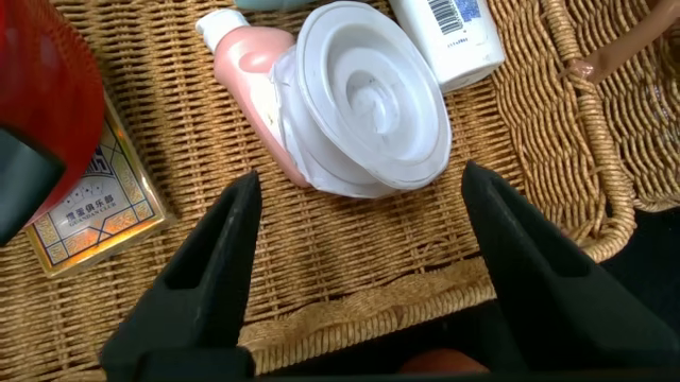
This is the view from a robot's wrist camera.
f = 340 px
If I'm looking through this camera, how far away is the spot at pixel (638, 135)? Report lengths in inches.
9.2

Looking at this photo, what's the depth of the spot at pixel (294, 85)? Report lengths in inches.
6.6

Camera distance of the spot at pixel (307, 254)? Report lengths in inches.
8.2

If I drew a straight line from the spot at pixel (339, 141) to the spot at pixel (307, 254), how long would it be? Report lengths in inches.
3.2

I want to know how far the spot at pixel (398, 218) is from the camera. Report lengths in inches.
8.7

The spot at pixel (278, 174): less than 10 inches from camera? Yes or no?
yes

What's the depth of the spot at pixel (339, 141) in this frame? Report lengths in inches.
6.1

